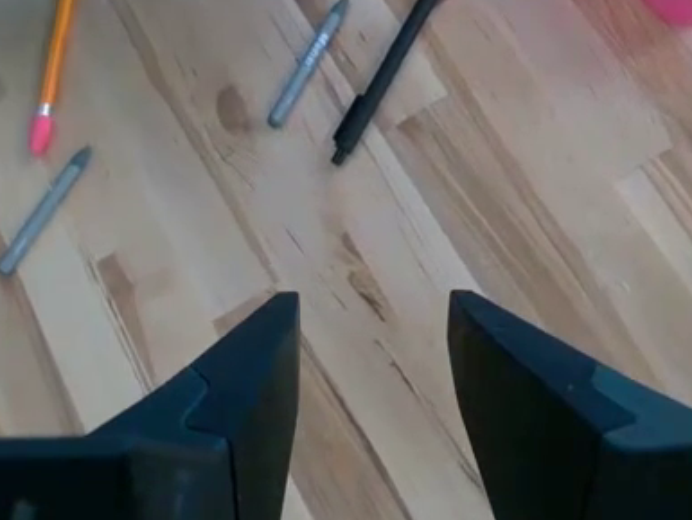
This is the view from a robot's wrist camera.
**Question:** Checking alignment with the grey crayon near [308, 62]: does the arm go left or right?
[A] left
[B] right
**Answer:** [A]

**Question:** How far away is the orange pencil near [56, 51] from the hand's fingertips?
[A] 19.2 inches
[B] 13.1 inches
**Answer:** [B]

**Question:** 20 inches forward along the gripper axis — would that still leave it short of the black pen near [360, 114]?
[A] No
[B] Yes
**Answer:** [A]

